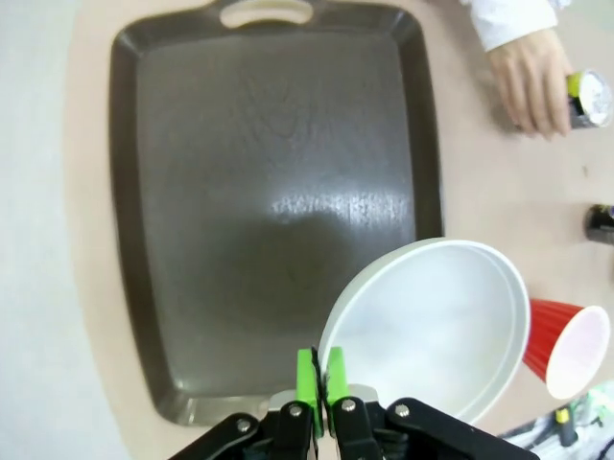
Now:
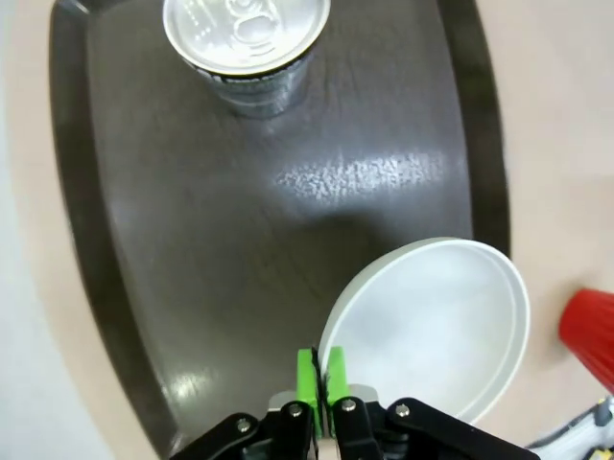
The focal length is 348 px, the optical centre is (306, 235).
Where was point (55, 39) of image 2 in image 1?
[112, 69]
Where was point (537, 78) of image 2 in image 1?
[482, 120]
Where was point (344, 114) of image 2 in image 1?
[321, 146]
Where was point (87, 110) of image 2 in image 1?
[134, 127]
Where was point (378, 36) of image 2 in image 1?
[351, 90]
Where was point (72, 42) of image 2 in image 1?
[125, 73]
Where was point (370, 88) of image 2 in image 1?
[342, 128]
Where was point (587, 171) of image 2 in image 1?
[527, 196]
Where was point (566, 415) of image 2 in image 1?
[520, 417]
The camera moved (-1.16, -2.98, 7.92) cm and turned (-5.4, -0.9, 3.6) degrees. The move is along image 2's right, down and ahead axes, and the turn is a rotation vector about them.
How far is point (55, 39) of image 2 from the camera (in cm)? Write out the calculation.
Match in image 1: (112, 69)
Lens distortion: too large to triangulate
Depth by eye ≈ 15.6 cm
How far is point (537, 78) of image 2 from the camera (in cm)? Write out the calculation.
Match in image 1: (482, 120)
Lens distortion: too large to triangulate
Depth by eye ≈ 21.9 cm
